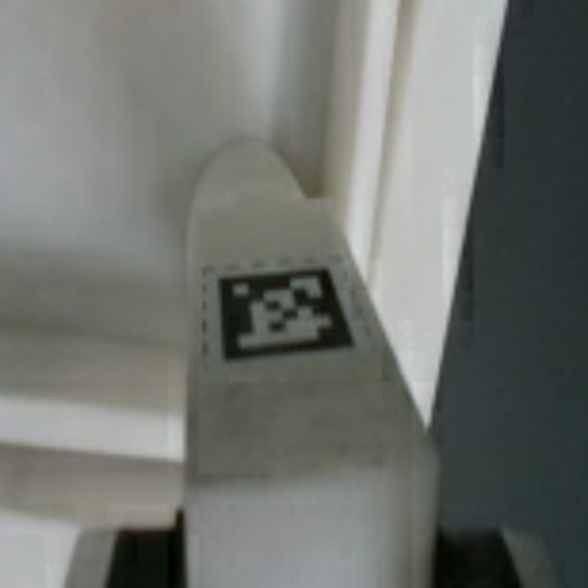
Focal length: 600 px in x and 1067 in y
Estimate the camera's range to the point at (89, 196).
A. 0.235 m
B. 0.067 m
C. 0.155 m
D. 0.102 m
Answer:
C
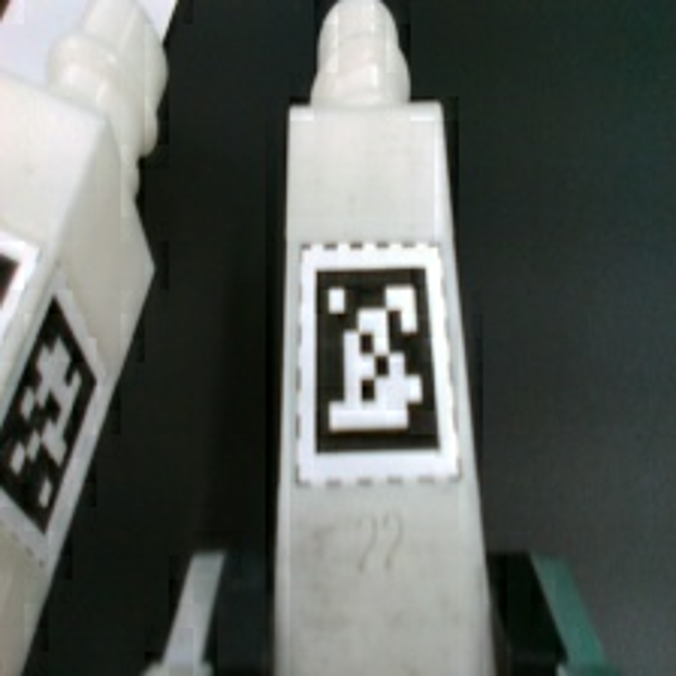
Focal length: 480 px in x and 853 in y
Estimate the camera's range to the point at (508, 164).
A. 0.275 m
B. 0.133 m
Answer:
B
